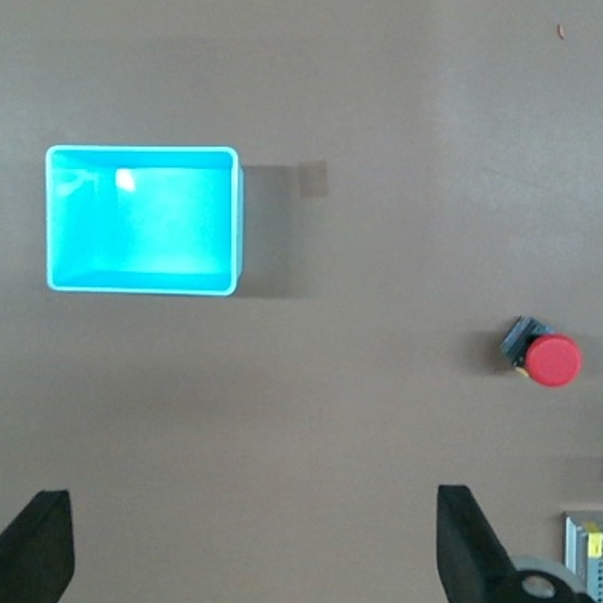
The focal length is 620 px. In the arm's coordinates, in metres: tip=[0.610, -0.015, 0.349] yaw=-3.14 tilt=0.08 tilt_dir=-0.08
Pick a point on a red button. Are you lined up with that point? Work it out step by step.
Red button: pixel (552, 356)
Spot straight below the gripper: (319, 307)
Error right in the picture ≈ 0.172 m
Error up in the picture ≈ -0.028 m
Picture right, in the arm's axes = (cos(yaw), sin(yaw)) = (cos(-3.14), sin(-3.14)) = (-1.000, -0.002)
Picture up, in the arm's axes = (-sin(yaw), cos(yaw)) = (0.002, -1.000)
Move = error right × picture right + error up × picture up = 0.172 × (-1.000, -0.002) + (-0.028) × (0.002, -1.000) = (-0.172, 0.028) m
New position = tip + move = (0.610, -0.015) + (-0.172, 0.028) = (0.438, 0.013) m
Distance to move = √((-0.172)² + 0.028²) = 0.174 m
Lined up (within 0.02 m)? 0.174 ≥ 0.02, so no
